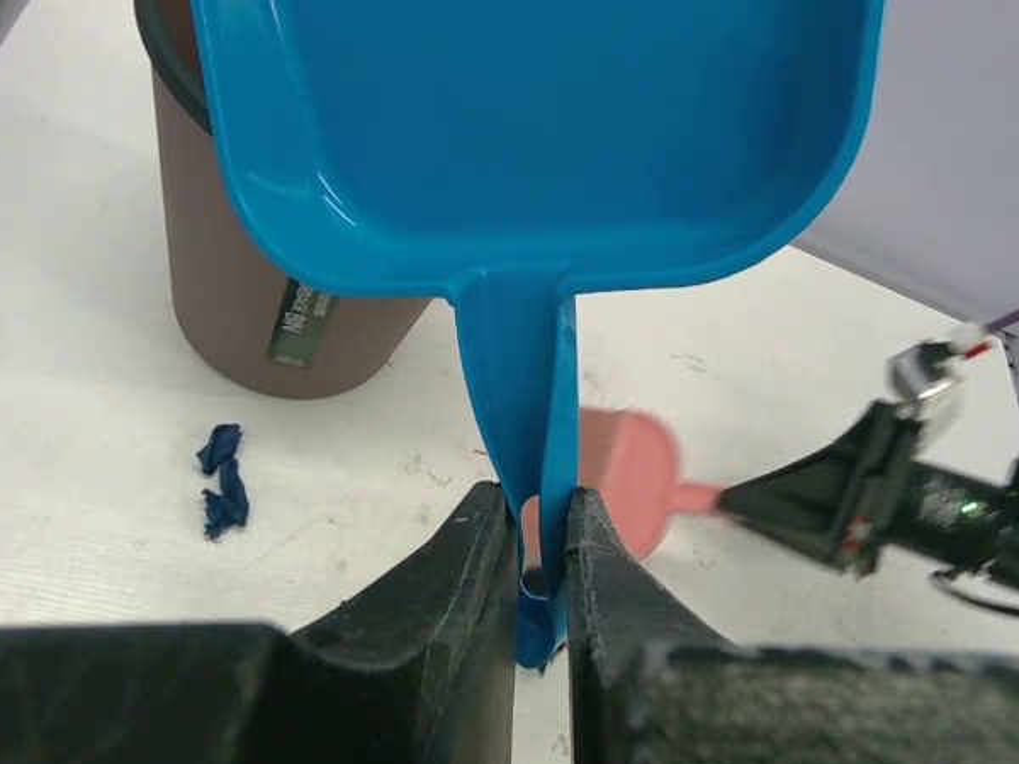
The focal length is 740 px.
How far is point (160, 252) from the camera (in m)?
0.51
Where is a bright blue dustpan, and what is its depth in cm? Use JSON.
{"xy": [503, 157], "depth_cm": 13.8}
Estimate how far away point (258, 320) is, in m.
0.41
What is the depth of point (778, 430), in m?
0.71
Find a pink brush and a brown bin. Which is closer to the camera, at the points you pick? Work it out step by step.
Pink brush: pixel (627, 442), depth ≈ 49.8 cm
Brown bin: pixel (298, 343), depth ≈ 42.6 cm
Compare the depths: 42.6 < 49.8
Closer: brown bin
